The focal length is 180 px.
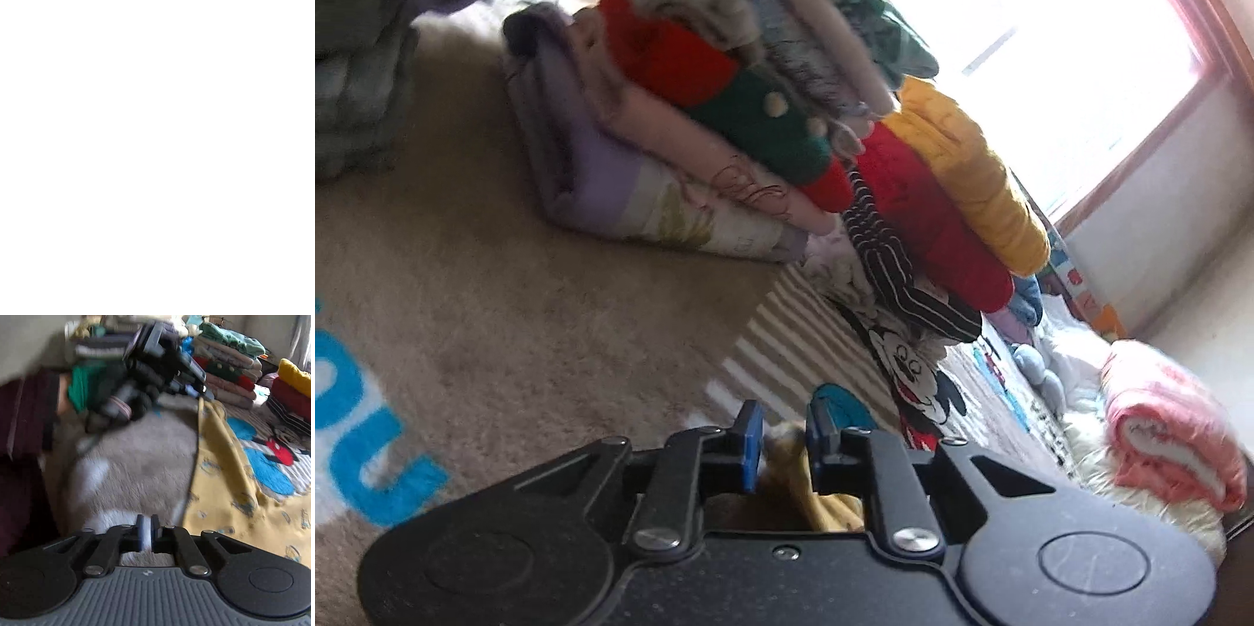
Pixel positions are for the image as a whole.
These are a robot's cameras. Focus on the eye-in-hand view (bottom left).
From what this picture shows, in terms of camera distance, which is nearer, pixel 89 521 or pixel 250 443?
pixel 89 521

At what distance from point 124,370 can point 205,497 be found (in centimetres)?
19.9

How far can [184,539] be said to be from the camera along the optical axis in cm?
8.1

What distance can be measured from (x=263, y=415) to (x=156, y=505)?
43.5cm

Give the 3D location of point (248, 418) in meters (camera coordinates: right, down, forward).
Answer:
(0.236, -0.132, 0.395)

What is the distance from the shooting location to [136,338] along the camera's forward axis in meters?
0.213

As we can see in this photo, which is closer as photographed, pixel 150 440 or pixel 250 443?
pixel 150 440

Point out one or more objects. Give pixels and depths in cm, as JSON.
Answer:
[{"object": "cloth", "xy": [256, 525], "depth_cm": 17.3}]

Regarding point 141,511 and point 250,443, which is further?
point 250,443

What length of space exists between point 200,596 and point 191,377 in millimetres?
307

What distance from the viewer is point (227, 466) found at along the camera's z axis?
232 millimetres

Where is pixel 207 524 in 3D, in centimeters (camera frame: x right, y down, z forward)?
(5.3, 5.4, 16.9)

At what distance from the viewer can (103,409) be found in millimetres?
226

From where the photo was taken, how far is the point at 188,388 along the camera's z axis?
302 mm

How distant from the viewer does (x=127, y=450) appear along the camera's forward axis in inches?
9.35

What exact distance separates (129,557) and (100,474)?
10.4 centimetres

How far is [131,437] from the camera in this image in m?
0.260

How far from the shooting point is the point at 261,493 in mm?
204
